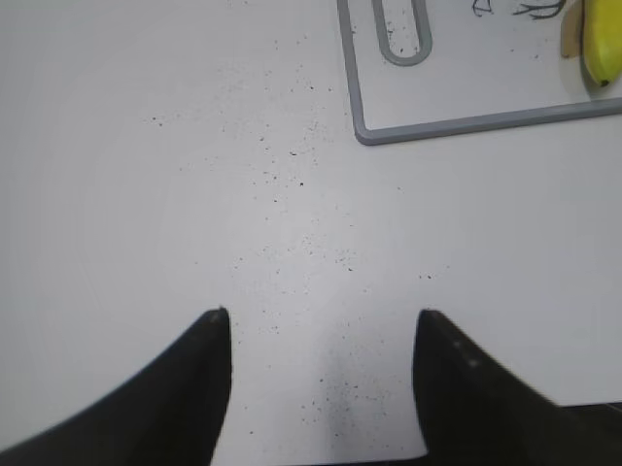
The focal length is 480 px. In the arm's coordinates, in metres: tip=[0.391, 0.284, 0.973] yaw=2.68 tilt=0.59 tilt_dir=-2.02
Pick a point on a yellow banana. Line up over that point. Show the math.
Yellow banana: pixel (599, 57)
Spot straight below the gripper: (320, 337)
Gap right in the image: about 0.189 m
Gap up in the image: about 0.188 m
Image right, in the arm's axes = (cos(yaw), sin(yaw)) = (cos(2.68), sin(2.68)) = (-0.895, 0.445)
Image up, in the arm's axes = (-sin(yaw), cos(yaw)) = (-0.445, -0.895)
Move = gap right * image right + gap up * image up = 0.189 * (-0.895, 0.445) + 0.188 * (-0.445, -0.895) = (-0.253, -0.084) m
Target = tip + move = (0.391, 0.284) + (-0.253, -0.084) = (0.138, 0.200) m
Length of the move = sqrt((-0.253)^2 + (-0.084)^2) = 0.267 m
Lined up before moving (within 0.02 m)? 0.267 >= 0.02, so no
